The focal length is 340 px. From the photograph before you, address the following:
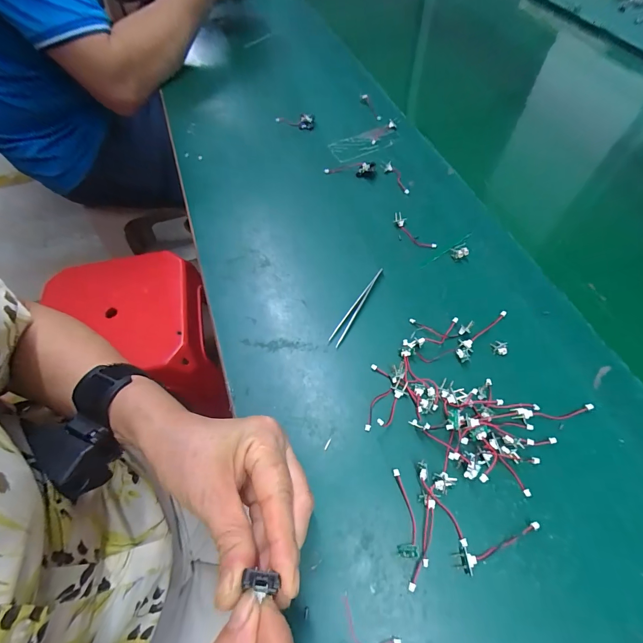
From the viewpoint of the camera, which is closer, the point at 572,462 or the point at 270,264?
the point at 572,462

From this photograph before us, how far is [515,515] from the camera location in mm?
244

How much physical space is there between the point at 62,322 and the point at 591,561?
1.553 feet

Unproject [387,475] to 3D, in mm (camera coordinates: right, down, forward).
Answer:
(51, 120, 256)

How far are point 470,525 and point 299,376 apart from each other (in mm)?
177

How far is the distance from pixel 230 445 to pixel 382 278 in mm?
233

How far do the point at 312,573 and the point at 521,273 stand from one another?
34.6cm

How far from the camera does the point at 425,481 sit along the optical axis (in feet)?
0.82

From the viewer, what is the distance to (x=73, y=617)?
23.9 cm

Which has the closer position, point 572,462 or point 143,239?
point 572,462

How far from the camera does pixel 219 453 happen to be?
20.8cm

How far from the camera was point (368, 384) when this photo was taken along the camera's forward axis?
30.1cm

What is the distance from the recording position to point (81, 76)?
24.19 inches

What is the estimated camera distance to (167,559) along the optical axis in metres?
0.30

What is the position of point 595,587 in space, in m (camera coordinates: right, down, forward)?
(0.190, 0.184, 0.223)

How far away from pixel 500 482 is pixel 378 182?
37.3 cm

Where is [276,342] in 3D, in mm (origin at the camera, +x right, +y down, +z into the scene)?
(-44, 21, 329)

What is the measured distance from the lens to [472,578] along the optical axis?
0.739 ft

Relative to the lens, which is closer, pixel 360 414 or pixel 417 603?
pixel 417 603

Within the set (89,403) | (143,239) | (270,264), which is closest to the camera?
(89,403)

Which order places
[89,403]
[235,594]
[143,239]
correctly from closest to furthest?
1. [235,594]
2. [89,403]
3. [143,239]

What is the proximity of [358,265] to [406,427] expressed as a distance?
0.17 metres

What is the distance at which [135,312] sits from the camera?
2.322 ft
